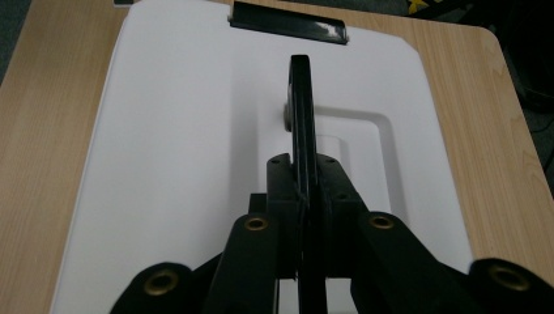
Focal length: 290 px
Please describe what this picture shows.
The picture shows a black robotic gripper extended over a large white panel with a molded outline and a black strip near its far edge, resting on a light brown table.
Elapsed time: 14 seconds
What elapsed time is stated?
14 seconds
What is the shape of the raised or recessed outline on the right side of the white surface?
It is roughly rectangular with rounded corners.
I need to know: is pixel (532, 212) nearer the camera than the spot near (299, 111) is? Answer yes or no.
No
Work out how far pixel (63, 186) is from the spot near (299, 111). [mm]
~258 mm
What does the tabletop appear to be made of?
Wood or wood-effect laminate
